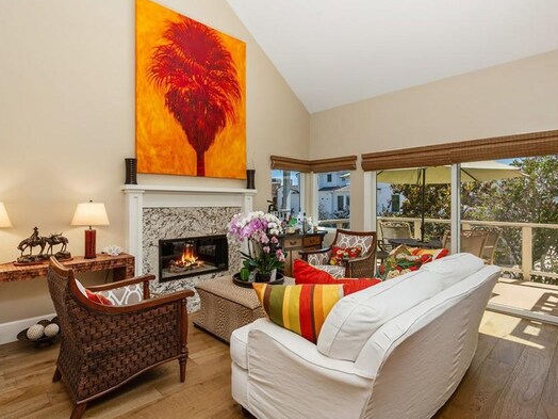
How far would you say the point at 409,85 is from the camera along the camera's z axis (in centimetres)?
454

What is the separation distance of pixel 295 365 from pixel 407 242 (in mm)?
3136

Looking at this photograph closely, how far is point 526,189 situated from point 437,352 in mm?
3048

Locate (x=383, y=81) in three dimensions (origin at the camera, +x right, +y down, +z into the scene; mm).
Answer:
(1472, -1815, 4636)

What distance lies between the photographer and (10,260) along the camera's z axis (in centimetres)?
280

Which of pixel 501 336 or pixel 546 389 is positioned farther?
pixel 501 336

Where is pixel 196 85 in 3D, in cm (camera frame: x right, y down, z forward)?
(-108, -160, 406)

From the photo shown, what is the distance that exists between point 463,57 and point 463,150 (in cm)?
110

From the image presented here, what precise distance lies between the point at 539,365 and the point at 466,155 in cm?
230

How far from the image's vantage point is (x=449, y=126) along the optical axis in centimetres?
420

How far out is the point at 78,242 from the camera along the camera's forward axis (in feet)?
10.4

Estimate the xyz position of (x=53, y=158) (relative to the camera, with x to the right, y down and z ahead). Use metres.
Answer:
(-2.23, -0.50, 3.01)

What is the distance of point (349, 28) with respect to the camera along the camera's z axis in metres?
4.12

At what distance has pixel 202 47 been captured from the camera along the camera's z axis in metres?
4.13

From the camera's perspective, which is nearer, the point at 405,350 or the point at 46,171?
the point at 405,350

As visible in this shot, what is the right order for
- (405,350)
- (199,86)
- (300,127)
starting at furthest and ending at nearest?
(300,127) → (199,86) → (405,350)

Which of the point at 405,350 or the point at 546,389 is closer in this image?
the point at 405,350

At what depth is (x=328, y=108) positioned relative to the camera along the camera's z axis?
5.47 m

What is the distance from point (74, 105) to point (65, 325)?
2.28 m

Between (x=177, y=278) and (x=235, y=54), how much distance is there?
3.20 meters

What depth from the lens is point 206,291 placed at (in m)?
3.07

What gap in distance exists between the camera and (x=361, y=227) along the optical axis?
511 cm

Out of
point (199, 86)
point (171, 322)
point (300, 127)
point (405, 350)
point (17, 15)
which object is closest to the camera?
point (405, 350)
